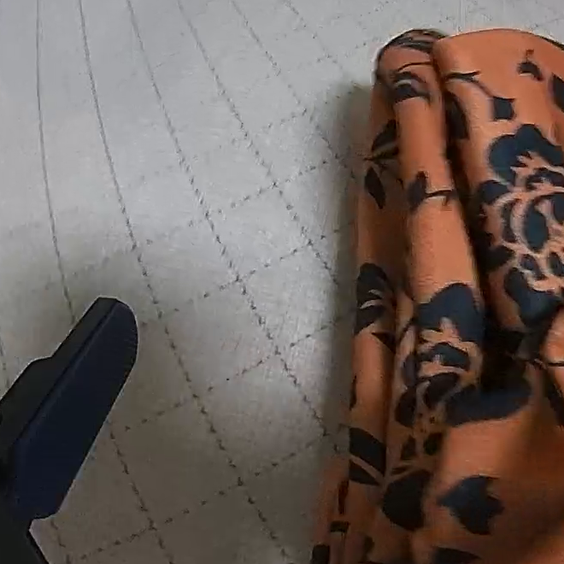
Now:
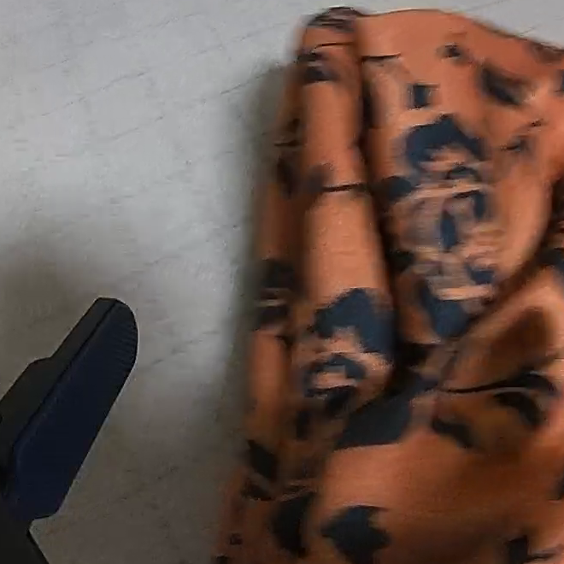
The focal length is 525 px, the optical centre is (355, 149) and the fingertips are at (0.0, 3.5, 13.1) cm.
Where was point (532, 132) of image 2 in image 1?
out of view
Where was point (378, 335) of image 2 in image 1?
[474, 326]
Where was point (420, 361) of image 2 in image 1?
[514, 348]
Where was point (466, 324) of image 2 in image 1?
[552, 313]
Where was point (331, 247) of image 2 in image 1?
[429, 248]
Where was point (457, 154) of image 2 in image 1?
[539, 160]
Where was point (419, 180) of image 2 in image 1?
[509, 184]
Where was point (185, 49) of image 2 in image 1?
[263, 72]
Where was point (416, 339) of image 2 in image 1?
[510, 328]
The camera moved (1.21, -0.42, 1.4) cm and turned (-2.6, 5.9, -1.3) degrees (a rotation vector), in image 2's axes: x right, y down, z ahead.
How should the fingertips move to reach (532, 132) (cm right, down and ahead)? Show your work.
Match in image 1: out of view, so can't triangulate
Depth by eye ≈ 17.2 cm
Right of the camera ≈ 6.0 cm
Down from the camera ≈ -0.6 cm
Offset = (right, down, depth) − fingertips = (6.0, -0.6, 17.2) − (0.0, 3.5, 13.1) = (6.0, -4.1, 4.1) cm
Would closing now pinch that exact spot? no
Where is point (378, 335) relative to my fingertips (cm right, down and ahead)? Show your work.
Match in image 1: (474, 326)
Lens distortion: too large to triangulate
Depth by eye ≈ 12.8 cm
Right of the camera ≈ 0.6 cm
Down from the camera ≈ 4.7 cm
Offset = (right, down, depth) − fingertips = (0.6, 4.7, 12.8) − (0.0, 3.5, 13.1) = (0.6, 1.2, -0.3) cm
Would closing now pinch that exact spot? maybe
